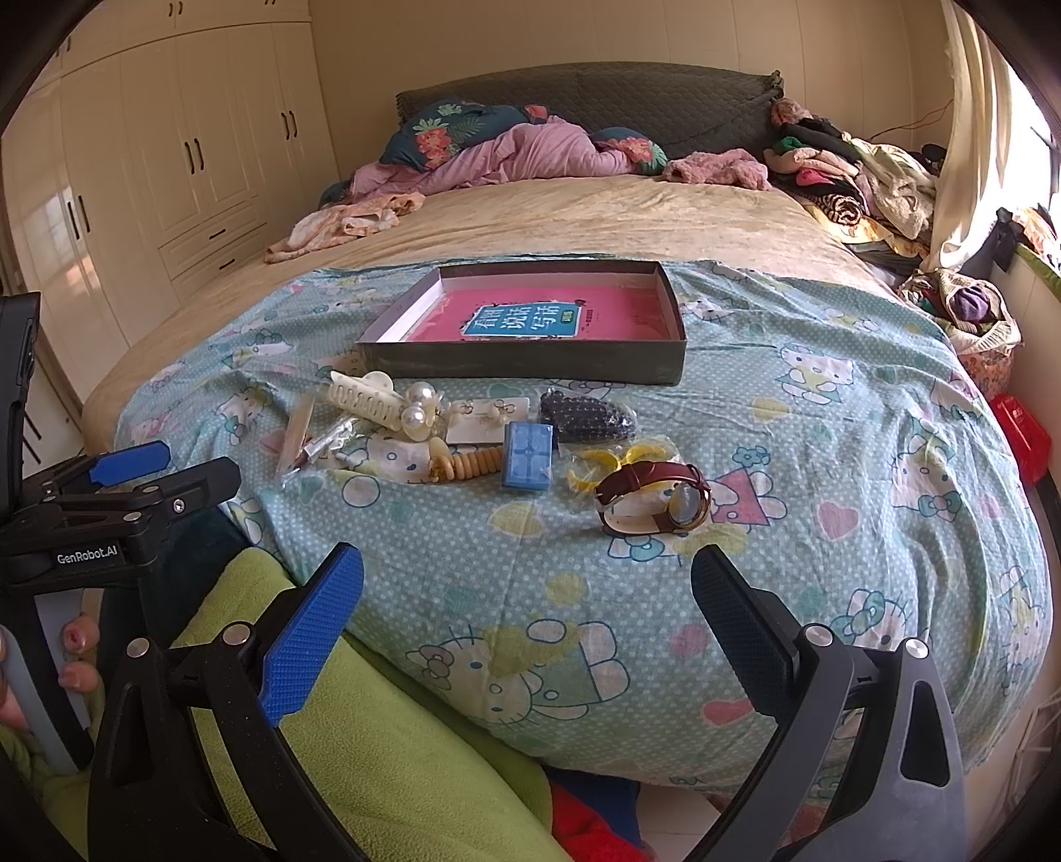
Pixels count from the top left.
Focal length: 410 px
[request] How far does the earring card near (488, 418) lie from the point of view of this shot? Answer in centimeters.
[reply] ~31.4 centimeters
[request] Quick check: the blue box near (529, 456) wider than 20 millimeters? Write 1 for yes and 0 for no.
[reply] 1
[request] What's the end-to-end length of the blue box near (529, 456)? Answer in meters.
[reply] ~0.045 meters
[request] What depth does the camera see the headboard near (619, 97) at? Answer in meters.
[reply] ~1.477 meters
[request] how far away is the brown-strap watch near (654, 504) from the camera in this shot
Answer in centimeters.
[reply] ~25.6 centimeters
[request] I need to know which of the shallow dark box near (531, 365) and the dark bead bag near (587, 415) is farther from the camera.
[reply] the shallow dark box
